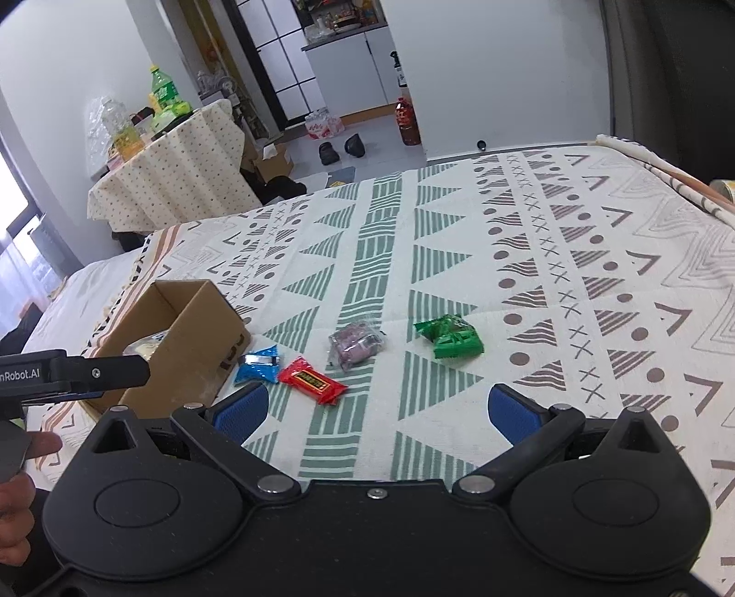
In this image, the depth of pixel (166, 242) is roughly 76.8 centimeters.
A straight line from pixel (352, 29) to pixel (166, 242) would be 240.2 centimeters long.
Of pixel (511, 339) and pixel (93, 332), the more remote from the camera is pixel (93, 332).
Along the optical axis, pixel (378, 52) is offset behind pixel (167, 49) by 85.7 centimeters.
